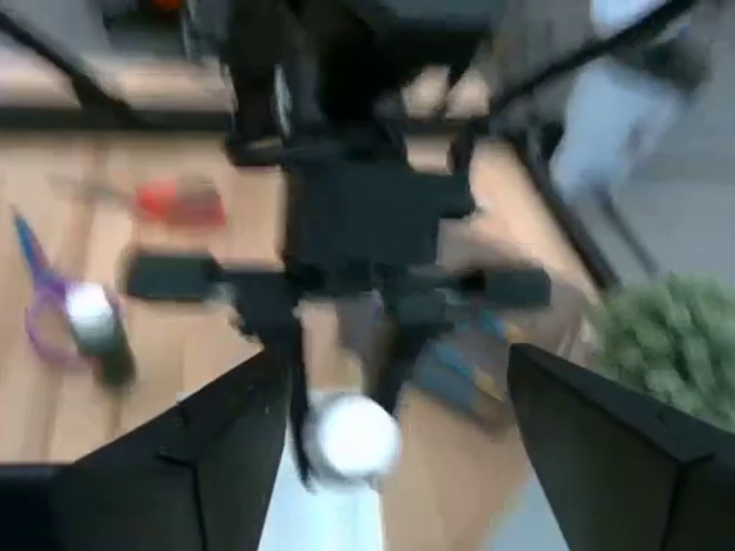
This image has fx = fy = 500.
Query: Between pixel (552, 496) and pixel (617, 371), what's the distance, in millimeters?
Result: ~336 millimetres
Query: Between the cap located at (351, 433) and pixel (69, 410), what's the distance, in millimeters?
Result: ~306 millimetres
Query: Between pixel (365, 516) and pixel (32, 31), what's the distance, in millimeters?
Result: ~555 millimetres
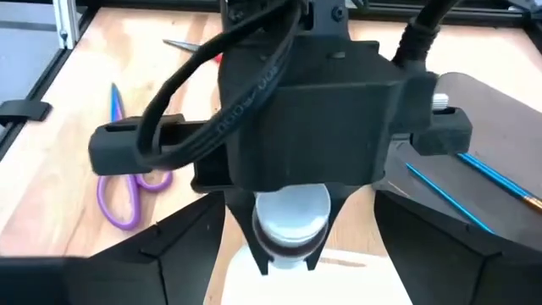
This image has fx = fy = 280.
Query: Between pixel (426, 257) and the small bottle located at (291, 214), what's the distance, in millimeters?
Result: ~49 millimetres
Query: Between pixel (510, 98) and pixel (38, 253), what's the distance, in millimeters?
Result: ~475 millimetres
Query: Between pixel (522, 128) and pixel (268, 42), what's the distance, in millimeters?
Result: ~304 millimetres
